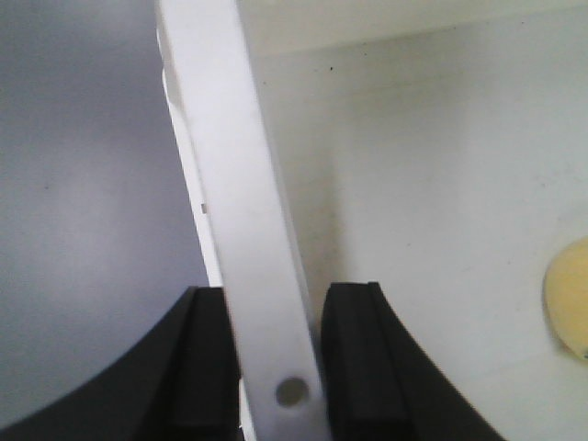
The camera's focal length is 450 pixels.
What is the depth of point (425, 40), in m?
0.344
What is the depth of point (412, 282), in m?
0.316
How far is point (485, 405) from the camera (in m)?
0.315
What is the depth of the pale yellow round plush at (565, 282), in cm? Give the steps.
Actual size ≈ 6.9 cm
Edge pixels: (565, 247), (565, 344)
Size in the image = 344 − 247 = 97 px
Depth = focal length × actual size / size in the image = 450 × 6.9 / 97 = 32.0 cm
